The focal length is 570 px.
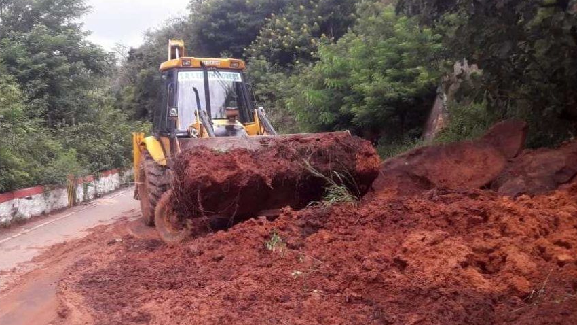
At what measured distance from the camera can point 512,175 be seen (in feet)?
24.1

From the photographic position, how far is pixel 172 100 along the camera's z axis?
9455mm

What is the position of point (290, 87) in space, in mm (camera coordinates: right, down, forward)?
(55, -2598, 19838)

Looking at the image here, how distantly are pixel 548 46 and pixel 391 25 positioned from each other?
6.10 m

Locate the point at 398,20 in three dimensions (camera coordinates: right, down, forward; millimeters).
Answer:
(2493, -3222, 13120)

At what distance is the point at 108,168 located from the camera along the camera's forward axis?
70.3 feet

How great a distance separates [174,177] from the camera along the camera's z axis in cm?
703

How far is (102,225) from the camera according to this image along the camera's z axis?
11.5m

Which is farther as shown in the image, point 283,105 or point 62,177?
point 283,105

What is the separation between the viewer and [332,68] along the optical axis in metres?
14.1

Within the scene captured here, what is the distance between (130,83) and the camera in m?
31.0

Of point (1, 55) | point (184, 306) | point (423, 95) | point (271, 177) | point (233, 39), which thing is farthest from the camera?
point (233, 39)

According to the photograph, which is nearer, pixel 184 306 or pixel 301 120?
pixel 184 306

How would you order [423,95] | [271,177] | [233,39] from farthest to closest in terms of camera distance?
1. [233,39]
2. [423,95]
3. [271,177]

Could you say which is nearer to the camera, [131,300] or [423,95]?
[131,300]

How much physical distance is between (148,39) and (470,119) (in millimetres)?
24768

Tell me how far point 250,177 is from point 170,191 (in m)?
1.75

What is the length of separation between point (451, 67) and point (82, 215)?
30.7 feet

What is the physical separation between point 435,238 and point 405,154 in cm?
380

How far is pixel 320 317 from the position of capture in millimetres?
4232

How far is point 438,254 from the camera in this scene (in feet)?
16.4

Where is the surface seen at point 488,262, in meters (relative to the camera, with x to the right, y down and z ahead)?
(1.68, 0.84, 4.86)

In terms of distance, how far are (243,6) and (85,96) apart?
9.26m
